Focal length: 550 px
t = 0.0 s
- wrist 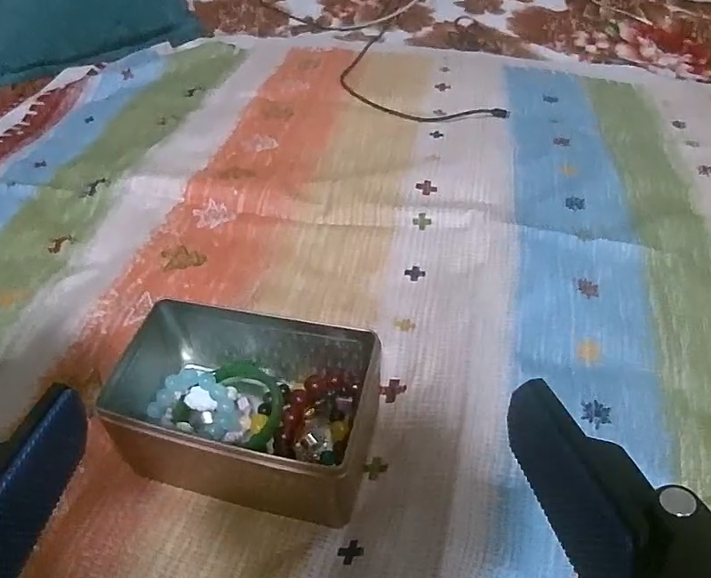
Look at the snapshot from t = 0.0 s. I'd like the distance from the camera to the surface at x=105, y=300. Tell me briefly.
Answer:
Looks like 40.3 cm.
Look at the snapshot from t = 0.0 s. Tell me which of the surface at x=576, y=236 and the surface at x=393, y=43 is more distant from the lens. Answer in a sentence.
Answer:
The surface at x=393, y=43 is further away.
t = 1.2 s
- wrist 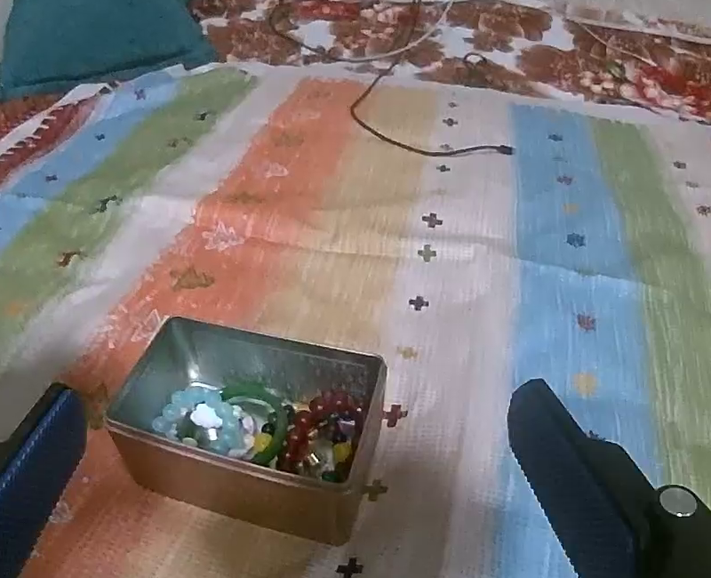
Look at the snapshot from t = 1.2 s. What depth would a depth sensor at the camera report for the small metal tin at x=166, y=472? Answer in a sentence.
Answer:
It's about 28.2 cm away.
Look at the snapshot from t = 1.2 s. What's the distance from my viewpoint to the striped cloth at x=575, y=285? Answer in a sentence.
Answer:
It's roughly 44.4 cm from the lens.
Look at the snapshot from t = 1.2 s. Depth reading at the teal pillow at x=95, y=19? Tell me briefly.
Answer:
83.6 cm.
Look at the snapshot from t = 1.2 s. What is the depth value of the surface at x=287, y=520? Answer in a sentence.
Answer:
That's 28.1 cm.
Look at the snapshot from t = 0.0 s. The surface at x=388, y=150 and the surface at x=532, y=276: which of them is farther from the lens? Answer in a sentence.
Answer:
The surface at x=388, y=150 is more distant.
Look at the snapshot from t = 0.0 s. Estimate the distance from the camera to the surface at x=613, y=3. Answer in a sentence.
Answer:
It's 82.4 cm away.
